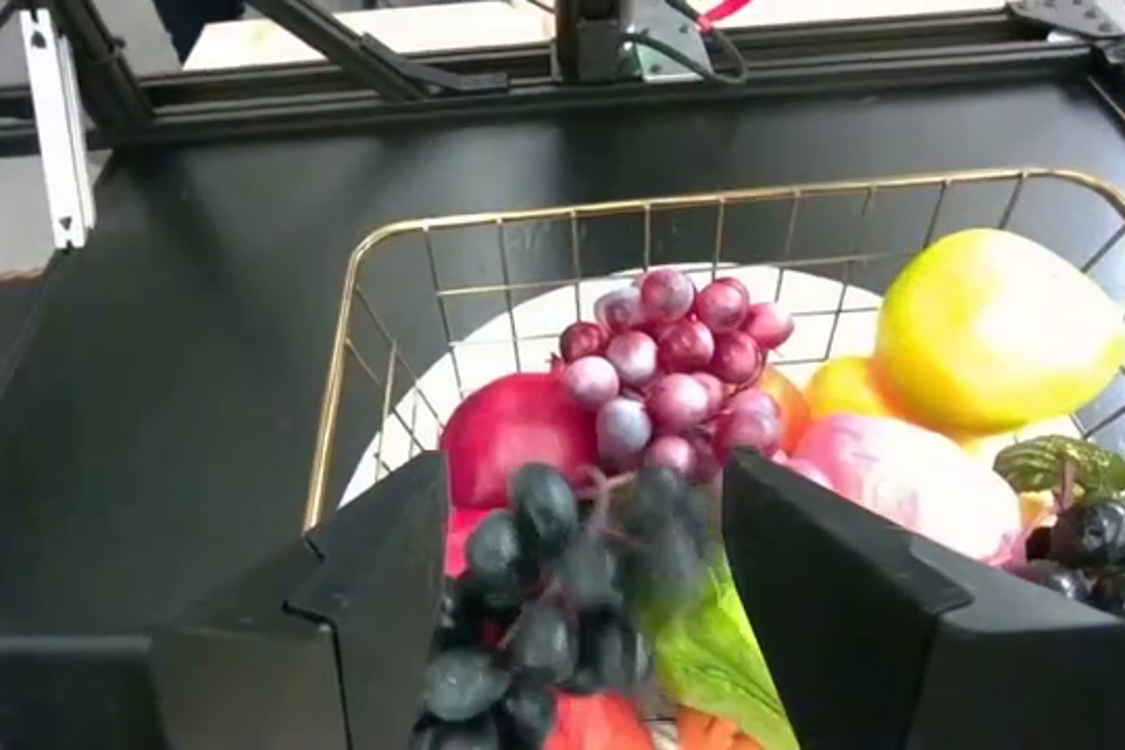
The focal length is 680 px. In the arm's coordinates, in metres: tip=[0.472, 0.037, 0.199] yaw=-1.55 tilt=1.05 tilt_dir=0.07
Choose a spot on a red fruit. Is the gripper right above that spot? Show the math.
Red fruit: pixel (519, 423)
Spot straight below the gripper: (608, 644)
Error right in the image ≈ -0.029 m
Error up in the image ≈ 0.097 m
Image right, in the arm's axes = (cos(yaw), sin(yaw)) = (cos(-1.55), sin(-1.55)) = (0.021, -1.000)
Image up, in the arm's axes = (-sin(yaw), cos(yaw)) = (1.000, 0.021)
Move = error right × image right + error up × image up = -0.029 × (0.021, -1.000) + 0.097 × (1.000, 0.021) = (0.096, 0.031) m
Goal = tip + move = (0.472, 0.037) + (0.096, 0.031) = (0.568, 0.068) m
Distance to move = √(0.096² + 0.031²) = 0.101 m
Lined up (within 0.02 m)? 0.101 ≥ 0.02, so no
